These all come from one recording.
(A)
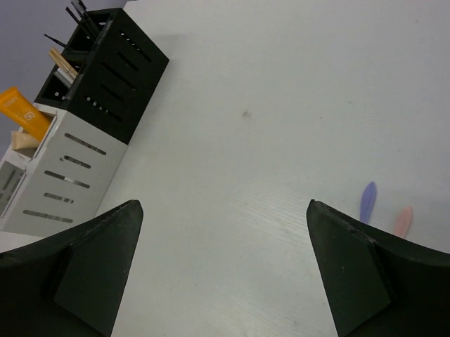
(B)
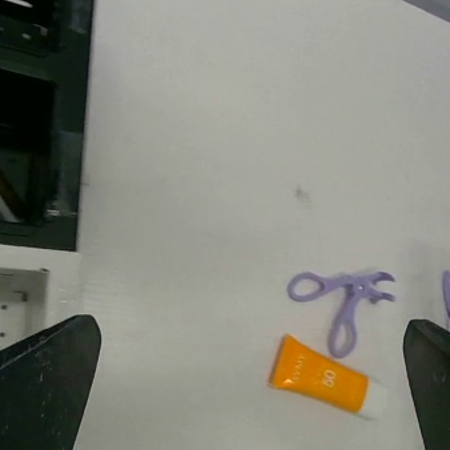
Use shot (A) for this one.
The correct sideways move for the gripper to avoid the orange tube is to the right.
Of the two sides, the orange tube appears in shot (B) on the right.
